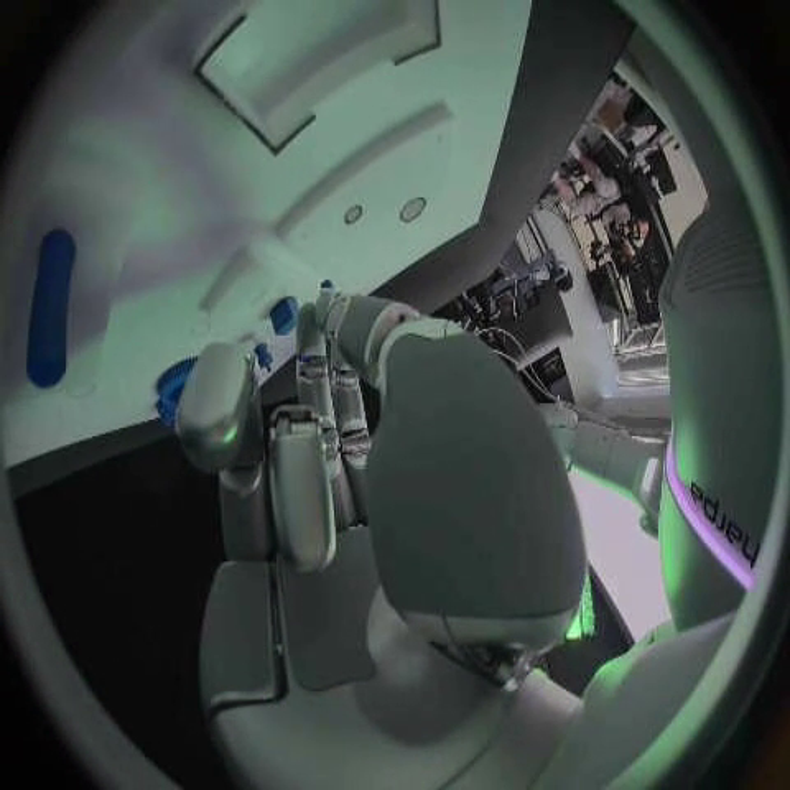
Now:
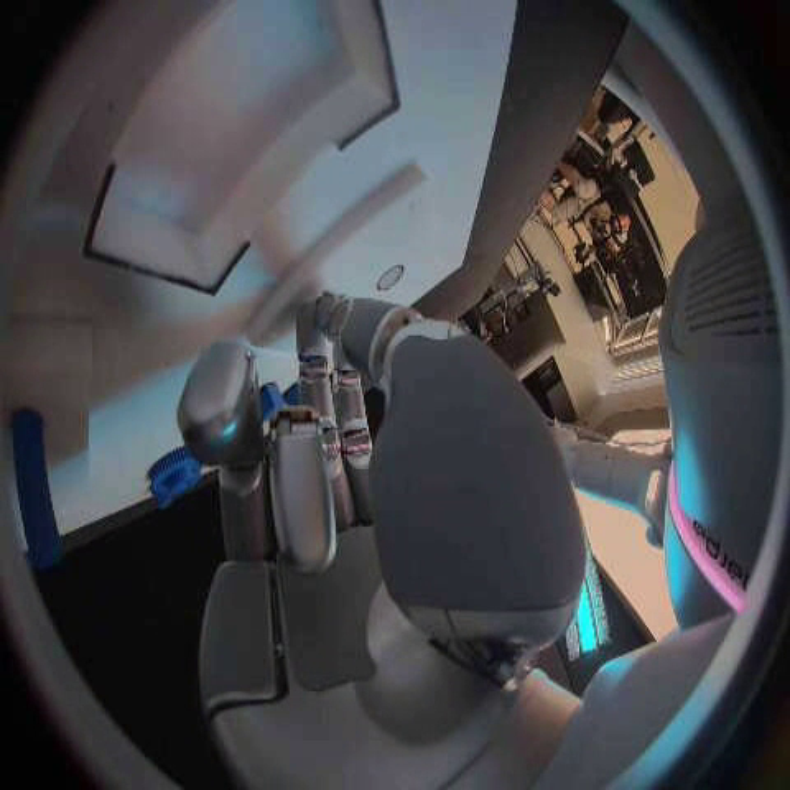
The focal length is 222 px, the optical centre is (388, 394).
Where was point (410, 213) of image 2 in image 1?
[437, 147]
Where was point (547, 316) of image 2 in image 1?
[557, 307]
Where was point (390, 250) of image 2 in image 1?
[417, 180]
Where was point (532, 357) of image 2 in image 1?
[539, 345]
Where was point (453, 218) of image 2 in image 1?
[474, 164]
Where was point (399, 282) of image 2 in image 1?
[420, 216]
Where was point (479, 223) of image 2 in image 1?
[497, 180]
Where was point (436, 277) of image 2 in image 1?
[454, 227]
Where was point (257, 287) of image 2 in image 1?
[300, 179]
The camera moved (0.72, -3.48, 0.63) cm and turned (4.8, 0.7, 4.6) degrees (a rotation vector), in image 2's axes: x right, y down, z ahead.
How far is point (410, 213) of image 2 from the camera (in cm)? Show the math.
Match in image 1: (437, 147)
Lens distortion: too large to triangulate
Depth by eye: about 10.5 cm
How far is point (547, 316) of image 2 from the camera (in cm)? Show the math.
Match in image 1: (557, 307)
Lens distortion: too large to triangulate
Depth by eye: about 126.0 cm
